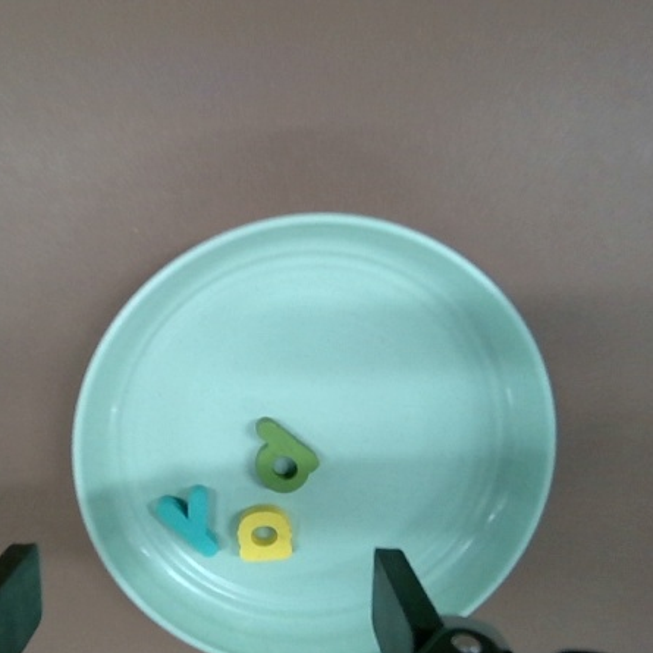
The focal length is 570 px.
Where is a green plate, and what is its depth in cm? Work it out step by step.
Location: (344, 329)
Edges: (98, 553), (525, 327)
Span in pixels = sqrt((525 - 98)^2 + (553 - 327)^2) = 483 px
True span: about 19.6 cm
Distance = focal length * true span / span in pixels = 570 * 19.6 / 483 = 23.1 cm
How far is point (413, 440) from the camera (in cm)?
25.4
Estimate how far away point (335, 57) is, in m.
0.23
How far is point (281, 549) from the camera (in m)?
0.26
